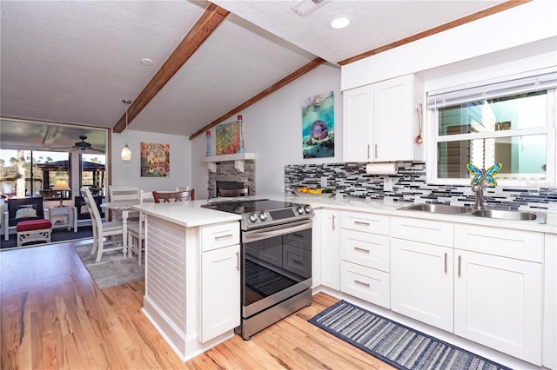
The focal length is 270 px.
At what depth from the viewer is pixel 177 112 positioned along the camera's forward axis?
15.5 feet

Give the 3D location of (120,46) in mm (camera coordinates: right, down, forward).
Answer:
(-1648, -1448, 2797)

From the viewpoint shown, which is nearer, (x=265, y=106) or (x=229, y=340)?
(x=229, y=340)

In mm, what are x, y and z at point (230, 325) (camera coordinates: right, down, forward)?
(-331, 964, 1839)

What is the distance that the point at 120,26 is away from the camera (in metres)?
2.51

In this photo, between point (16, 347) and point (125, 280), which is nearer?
point (16, 347)

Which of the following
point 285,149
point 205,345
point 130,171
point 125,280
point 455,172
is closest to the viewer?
point 205,345

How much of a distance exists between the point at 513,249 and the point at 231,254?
1698 mm

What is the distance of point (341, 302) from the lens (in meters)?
2.40

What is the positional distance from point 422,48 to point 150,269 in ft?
9.45

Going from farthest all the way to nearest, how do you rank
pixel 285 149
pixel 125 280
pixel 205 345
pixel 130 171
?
pixel 130 171
pixel 285 149
pixel 125 280
pixel 205 345

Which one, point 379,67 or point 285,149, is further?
point 285,149

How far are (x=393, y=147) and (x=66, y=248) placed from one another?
4.86 m

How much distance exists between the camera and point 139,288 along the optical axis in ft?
8.91

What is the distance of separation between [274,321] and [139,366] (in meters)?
0.93

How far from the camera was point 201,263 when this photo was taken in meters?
1.67

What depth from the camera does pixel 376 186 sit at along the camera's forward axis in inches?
113

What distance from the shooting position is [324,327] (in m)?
2.03

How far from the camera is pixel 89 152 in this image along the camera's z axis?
22.6 feet

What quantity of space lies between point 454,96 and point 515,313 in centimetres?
170

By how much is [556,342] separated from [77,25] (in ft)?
13.7

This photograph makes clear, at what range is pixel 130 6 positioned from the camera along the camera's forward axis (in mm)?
2295

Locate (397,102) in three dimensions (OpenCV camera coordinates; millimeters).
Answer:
(1050, -735, 2371)
